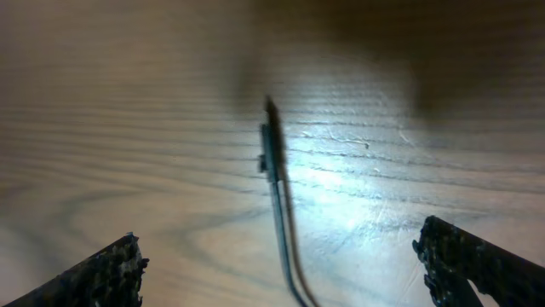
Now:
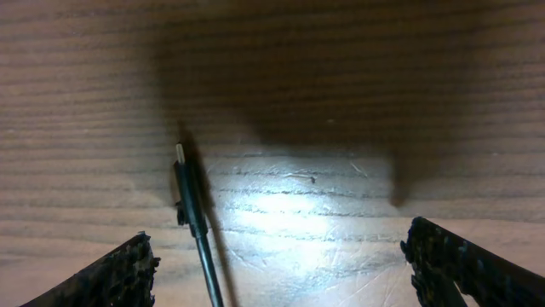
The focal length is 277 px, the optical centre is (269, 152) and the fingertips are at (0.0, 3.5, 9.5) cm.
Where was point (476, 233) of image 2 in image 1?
[514, 205]
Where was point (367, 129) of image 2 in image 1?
[416, 105]
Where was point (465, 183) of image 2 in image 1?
[505, 158]
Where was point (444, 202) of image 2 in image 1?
[484, 174]
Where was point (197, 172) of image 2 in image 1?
[275, 134]
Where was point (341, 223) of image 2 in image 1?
[387, 184]
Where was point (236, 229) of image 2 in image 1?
[301, 182]
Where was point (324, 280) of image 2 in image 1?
[369, 231]
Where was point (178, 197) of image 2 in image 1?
[261, 151]
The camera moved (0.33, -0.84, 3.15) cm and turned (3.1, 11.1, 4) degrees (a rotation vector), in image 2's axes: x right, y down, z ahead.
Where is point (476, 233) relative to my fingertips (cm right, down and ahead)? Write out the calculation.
Same point in image 1: (514, 205)
Lens distortion: small
With the camera's turn undone = (514, 205) rotated by (-3.1, -11.1, -4) degrees = (436, 199)
Parallax in x = 436 - 476 = -40 px
Pixels from centre = 436 - 269 = 167 px
Depth = (focal length × move right - pixels from centre × move ahead) / parallax = (277 × 0.33 - 167 × 3.15) / (-40) = (91.41 - 526.05) / (-40) = -434.64 / (-40) = 10.9 cm
Right of the camera = (x - centre x) × depth / focal length = (476 - 269) × 10.9 / 277 = 8.1 cm
Down from the camera = (y - centre y) × depth / focal length = (233 - 152) × 10.9 / 277 = 3.2 cm
From the fingertips = (right, down, depth) - fingertips = (8.1, 3.2, 10.9) - (0.0, 3.5, 9.5) = (8.1, -0.3, 1.4) cm
If I closed now, would that point be between the fingertips? no
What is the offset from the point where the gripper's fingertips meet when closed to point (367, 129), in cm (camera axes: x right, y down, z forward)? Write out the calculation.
Same point in image 1: (416, 105)
Lens distortion: small, but the point shifts too little to triangulate reliably
Depth ≈ 9.8 cm
Right of the camera = (x - centre x) × depth / focal length = (367 - 269) × 9.8 / 277 = 3.5 cm
Down from the camera = (y - centre y) × depth / focal length = (129 - 152) × 9.8 / 277 = -0.8 cm
From the fingertips = (right, down, depth) - fingertips = (3.5, -0.8, 9.8) - (0.0, 3.5, 9.5) = (3.5, -4.3, 0.3) cm
If I closed now, would that point be between the fingertips? no
